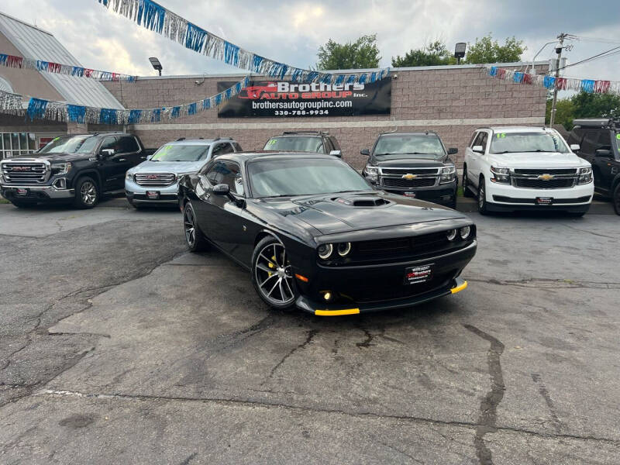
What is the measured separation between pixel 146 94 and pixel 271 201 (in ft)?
51.2

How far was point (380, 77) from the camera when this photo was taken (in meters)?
16.5

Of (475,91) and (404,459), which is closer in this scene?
(404,459)

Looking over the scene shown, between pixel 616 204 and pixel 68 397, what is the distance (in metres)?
11.0

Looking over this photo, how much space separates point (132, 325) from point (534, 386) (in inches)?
131

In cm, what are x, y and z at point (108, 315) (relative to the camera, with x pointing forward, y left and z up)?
(462, 193, -80)

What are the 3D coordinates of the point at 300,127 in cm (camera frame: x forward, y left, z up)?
(1780, 36, 389)

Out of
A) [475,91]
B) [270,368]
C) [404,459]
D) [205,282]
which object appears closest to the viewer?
[404,459]

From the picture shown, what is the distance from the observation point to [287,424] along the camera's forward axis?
279 centimetres

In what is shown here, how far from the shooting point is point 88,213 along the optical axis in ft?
36.9

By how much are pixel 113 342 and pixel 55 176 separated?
28.8ft

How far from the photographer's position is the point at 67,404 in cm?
303

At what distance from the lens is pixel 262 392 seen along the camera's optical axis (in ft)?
10.3

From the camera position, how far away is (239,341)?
13.0 feet

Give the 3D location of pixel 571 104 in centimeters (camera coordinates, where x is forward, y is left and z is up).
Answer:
(7438, -4053, 1987)

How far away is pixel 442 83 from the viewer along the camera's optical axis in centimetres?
1659

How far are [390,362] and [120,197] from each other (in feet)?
39.1

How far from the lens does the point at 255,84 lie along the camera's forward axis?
17.7m

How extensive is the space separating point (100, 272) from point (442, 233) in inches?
170

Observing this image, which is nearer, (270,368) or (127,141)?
(270,368)

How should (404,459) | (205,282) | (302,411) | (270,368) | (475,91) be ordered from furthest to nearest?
(475,91) > (205,282) > (270,368) > (302,411) > (404,459)

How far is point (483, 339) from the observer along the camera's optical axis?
13.0 ft

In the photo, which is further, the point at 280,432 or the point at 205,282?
the point at 205,282
